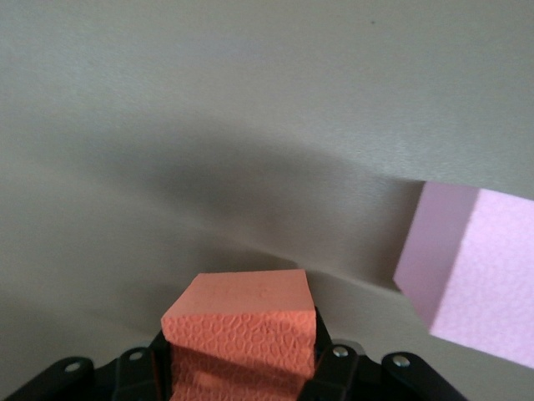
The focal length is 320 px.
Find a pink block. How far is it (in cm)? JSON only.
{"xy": [464, 273], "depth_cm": 12.0}
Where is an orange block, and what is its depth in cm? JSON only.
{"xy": [239, 329], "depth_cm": 11.9}
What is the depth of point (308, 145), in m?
0.181
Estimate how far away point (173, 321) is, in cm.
12.0
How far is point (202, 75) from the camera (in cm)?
18.4
